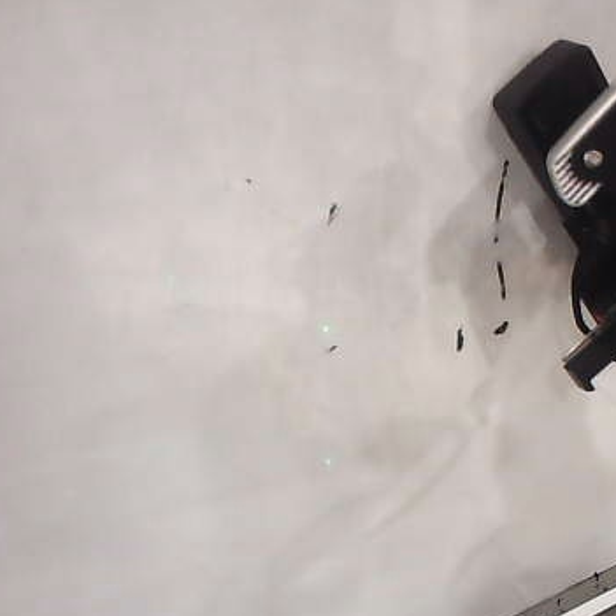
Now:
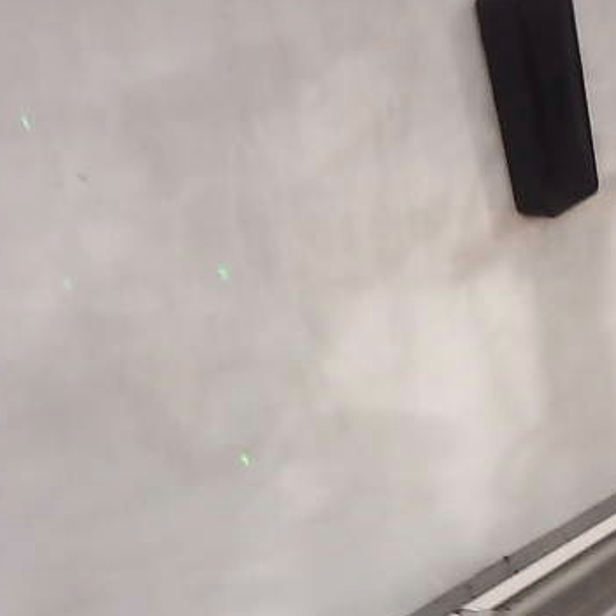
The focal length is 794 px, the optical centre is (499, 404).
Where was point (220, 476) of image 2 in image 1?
[341, 471]
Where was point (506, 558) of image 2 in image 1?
[597, 576]
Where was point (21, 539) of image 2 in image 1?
[163, 516]
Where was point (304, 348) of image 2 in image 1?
[428, 354]
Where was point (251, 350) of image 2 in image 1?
[380, 353]
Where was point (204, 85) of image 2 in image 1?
[363, 100]
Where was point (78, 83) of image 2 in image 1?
[253, 94]
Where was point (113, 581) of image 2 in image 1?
[238, 563]
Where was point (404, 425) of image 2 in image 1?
[512, 436]
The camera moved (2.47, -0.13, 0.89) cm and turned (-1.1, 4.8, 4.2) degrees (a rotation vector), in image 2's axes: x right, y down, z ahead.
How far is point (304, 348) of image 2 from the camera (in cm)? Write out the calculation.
Match in image 1: (428, 354)
Lens distortion: small
Corrected for the turn = (428, 354) rotated by (1.1, -4.8, -4.2) degrees = (356, 346)
Shift in x = 356 - 304 = 52 px
Pixels from centre = 356 - 499 = -143 px
Depth = (focal length * move right - pixels from centre * move ahead) / shift = (794 * 2.47 - (-143) * 0.89) / 52 = (1961.18 - (-127.27)) / 52 = 2088.45 / 52 = 40.2 cm
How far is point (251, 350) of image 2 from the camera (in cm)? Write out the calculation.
Match in image 1: (380, 353)
Lens distortion: small
Corrected for the turn = (380, 353) rotated by (1.1, -4.8, -4.2) degrees = (307, 348)
Shift in x = 307 - 251 = 56 px
Pixels from centre = 307 - 499 = -192 px
Depth = (focal length * move right - pixels from centre * move ahead) / shift = (794 * 2.47 - (-192) * 0.89) / 56 = (1961.18 - (-170.88)) / 56 = 2132.06 / 56 = 38.1 cm
